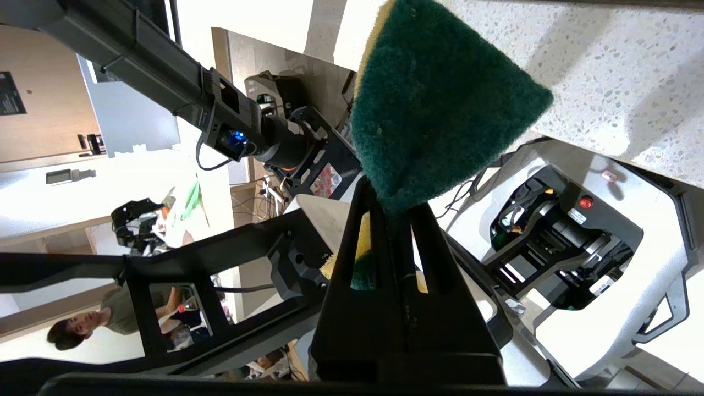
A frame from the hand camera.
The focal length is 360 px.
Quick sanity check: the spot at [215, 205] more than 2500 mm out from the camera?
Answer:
No
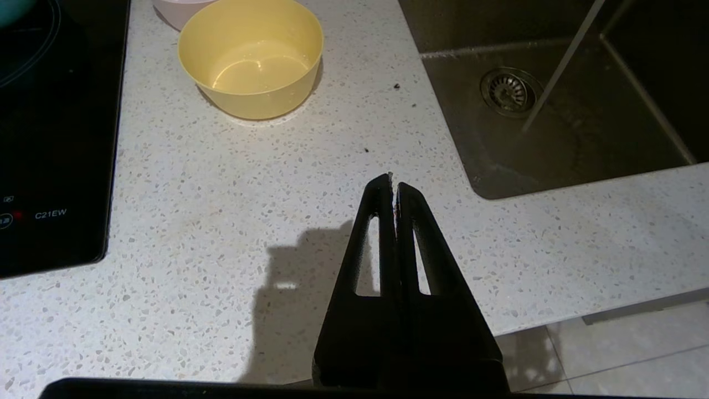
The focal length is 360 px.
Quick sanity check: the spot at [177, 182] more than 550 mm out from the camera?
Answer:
No
